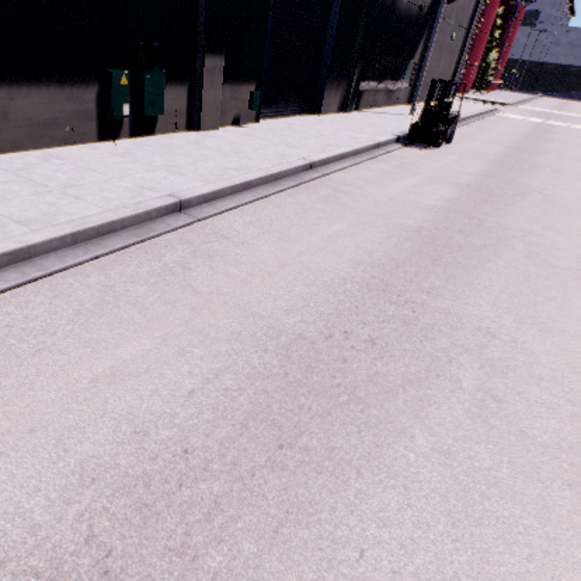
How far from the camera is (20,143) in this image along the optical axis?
8.54 meters

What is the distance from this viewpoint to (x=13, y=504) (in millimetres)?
2575

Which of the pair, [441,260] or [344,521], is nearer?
[344,521]

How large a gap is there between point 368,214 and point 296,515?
7154 millimetres

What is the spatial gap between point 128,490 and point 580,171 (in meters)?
19.2

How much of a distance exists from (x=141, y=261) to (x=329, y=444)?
3.60m

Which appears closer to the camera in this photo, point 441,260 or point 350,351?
point 350,351

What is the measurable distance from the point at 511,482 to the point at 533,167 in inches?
628

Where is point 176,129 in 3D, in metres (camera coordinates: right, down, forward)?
(-3.23, -4.43, 12.44)

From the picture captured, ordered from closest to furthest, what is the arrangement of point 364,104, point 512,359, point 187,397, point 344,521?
point 344,521
point 187,397
point 512,359
point 364,104

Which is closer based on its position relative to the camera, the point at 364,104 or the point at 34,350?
the point at 34,350

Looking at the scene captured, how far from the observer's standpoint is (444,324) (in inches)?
224

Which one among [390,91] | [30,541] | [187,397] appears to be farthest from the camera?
[390,91]

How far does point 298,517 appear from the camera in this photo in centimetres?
294

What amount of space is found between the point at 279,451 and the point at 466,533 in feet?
4.45

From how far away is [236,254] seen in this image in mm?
6525

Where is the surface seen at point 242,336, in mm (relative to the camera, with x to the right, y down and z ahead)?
(-529, 491, 4700)

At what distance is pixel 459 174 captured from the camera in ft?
46.2

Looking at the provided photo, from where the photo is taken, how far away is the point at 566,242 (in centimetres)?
955

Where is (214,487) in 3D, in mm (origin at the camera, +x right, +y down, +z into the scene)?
(-537, 1372, 2999)

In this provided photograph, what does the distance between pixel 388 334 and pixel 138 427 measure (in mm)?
3022

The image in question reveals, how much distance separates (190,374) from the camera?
401 cm

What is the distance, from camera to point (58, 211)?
6.21m
